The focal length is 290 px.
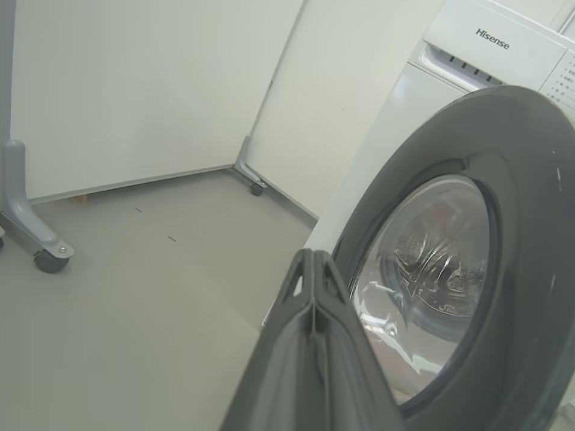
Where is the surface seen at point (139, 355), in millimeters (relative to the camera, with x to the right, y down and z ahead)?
(-269, 255, 546)

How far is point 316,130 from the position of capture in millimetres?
1131

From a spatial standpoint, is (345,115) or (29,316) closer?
(29,316)

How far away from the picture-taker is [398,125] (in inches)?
18.36

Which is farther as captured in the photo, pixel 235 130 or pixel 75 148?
pixel 235 130

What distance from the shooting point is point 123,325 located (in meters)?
0.575

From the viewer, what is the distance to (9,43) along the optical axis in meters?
0.531

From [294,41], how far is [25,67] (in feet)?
2.624

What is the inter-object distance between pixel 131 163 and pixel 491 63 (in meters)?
0.908

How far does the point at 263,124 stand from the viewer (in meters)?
1.241

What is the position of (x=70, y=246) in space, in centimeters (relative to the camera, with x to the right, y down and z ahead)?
(-46.4, 6.7, 66.7)

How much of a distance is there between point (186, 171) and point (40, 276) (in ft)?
1.998

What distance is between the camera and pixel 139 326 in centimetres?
58.9

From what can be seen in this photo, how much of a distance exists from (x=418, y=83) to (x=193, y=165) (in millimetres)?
874

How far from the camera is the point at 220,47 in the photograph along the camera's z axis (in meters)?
0.887

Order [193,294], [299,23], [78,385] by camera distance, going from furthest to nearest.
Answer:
1. [299,23]
2. [193,294]
3. [78,385]

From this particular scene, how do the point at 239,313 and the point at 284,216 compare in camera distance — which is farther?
the point at 284,216

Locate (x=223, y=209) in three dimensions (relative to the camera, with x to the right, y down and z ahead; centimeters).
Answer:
(-21.6, -1.8, 104.5)

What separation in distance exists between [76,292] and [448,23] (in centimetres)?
78.4

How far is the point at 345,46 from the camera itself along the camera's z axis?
992mm

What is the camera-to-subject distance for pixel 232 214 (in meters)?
1.051

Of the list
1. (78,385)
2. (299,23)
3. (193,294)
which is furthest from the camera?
(299,23)

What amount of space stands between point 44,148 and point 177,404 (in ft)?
2.015
